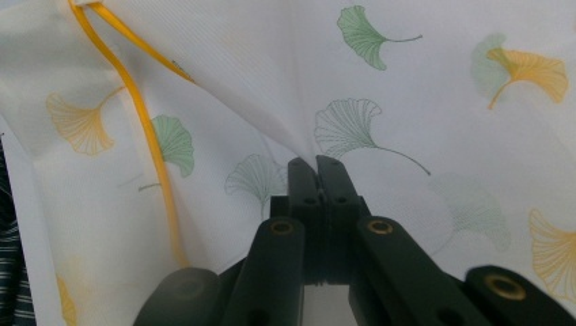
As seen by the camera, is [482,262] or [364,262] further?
[482,262]

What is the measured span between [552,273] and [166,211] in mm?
231

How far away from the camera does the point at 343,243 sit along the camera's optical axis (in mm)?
80

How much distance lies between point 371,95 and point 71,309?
0.776 ft

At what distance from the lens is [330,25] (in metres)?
0.220

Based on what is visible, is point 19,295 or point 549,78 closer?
point 549,78

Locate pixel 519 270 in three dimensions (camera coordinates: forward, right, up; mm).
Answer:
(167, 132, -62)

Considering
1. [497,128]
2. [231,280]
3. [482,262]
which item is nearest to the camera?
[231,280]

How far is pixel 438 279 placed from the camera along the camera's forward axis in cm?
5.4

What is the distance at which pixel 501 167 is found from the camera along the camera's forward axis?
183 mm

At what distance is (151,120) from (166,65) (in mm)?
42

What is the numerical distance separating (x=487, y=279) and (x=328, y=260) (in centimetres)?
3.6

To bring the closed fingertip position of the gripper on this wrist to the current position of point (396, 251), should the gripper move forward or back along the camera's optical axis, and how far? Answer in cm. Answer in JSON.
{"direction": "back", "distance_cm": 5.0}

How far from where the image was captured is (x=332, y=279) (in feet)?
0.264

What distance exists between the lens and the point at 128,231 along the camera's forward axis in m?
0.191

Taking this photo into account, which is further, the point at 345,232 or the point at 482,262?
the point at 482,262

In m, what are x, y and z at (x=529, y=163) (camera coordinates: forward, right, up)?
(0.182, 0.150, -0.001)

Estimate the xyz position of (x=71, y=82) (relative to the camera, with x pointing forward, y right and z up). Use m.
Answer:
(0.224, -0.166, 0.062)

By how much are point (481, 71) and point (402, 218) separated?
0.385 feet

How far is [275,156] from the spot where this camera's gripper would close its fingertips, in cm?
8.5

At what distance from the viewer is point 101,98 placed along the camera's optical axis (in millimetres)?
221

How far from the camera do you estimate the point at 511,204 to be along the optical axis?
17.7 centimetres

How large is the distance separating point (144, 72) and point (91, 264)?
138 millimetres

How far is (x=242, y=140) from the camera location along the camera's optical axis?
0.200 m

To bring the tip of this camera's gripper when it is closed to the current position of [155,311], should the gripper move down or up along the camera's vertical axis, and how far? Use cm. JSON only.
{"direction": "down", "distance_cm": 1.9}

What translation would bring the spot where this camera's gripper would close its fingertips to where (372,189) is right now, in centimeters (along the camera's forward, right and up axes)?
(7.3, 4.5, -1.0)

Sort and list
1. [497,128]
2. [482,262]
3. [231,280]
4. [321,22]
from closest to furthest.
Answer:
[231,280], [482,262], [497,128], [321,22]
